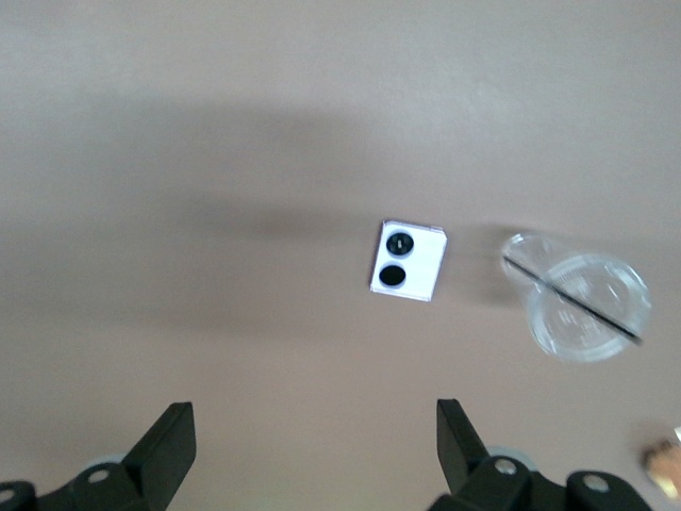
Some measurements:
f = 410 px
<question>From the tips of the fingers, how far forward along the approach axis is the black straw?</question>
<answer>0.161 metres.</answer>
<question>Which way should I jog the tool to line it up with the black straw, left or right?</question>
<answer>Right.</answer>
